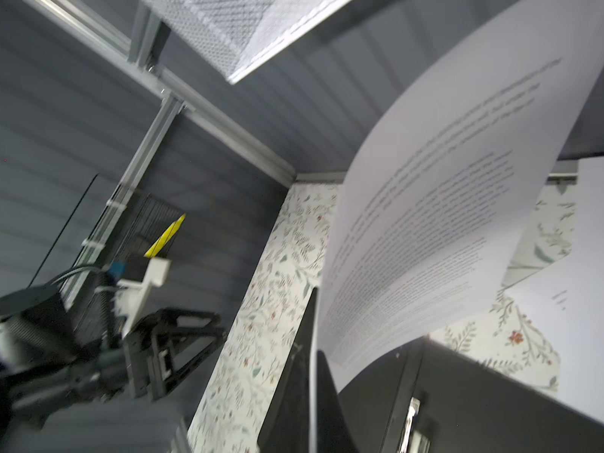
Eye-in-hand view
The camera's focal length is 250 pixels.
* **line length the spot at [249, 199] to the spot at [231, 209] (centimeters):** 6.3
* **nearer item, the spot at [163, 269] vs the spot at [470, 20]:** spot at [470, 20]
* **camera-to-spot at [46, 435] distance (centimeters):** 57.4
* **the spot at [231, 209] z distance from camera (centimeters):** 75.4
